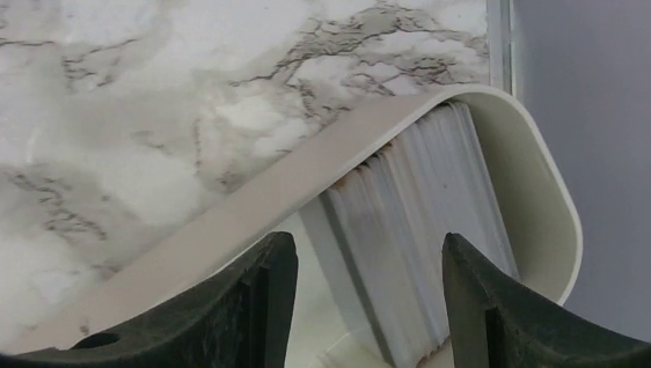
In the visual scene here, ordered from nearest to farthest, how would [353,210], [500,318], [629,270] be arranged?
1. [500,318]
2. [353,210]
3. [629,270]

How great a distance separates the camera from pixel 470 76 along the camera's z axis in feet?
0.84

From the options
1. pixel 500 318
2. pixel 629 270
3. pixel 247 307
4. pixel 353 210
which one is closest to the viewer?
pixel 500 318

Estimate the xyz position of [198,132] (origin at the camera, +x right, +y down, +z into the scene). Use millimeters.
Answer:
(-53, -22, 222)

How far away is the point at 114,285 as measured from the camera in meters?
0.21

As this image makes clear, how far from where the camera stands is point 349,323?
24.4 centimetres

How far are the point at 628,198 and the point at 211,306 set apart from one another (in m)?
0.23

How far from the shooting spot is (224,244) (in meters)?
0.17

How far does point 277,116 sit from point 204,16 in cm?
5.1

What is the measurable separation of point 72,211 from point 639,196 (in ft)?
0.86

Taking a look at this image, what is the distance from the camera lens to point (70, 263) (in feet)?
0.70

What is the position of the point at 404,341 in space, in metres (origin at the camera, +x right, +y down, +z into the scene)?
(0.032, 0.064, 0.201)

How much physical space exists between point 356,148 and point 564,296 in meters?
0.10

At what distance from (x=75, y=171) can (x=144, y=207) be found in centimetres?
2.9

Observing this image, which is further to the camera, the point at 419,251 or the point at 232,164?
the point at 232,164

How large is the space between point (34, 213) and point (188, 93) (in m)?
0.07

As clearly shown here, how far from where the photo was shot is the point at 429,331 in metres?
0.20

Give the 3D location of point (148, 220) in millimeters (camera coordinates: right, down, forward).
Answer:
(-73, 15, 221)

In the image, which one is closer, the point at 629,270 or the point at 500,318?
the point at 500,318

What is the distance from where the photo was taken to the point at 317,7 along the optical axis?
229 mm

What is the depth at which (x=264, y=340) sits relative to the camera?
11.3cm

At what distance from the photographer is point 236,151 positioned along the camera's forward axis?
22.7 cm

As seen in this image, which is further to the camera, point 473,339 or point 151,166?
point 151,166
